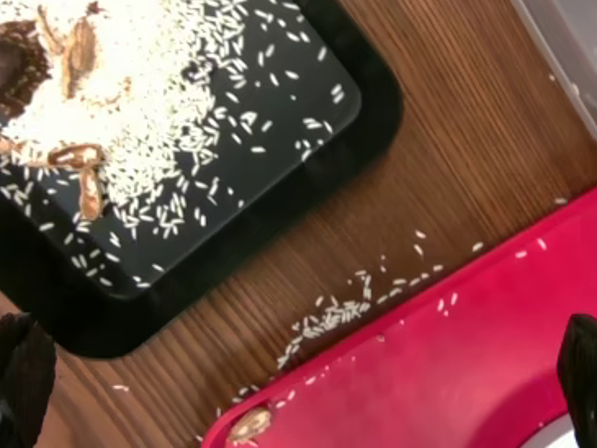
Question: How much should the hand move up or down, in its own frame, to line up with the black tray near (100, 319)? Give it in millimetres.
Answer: Down 113 mm

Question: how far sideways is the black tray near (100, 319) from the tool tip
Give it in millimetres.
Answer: Left 100 mm

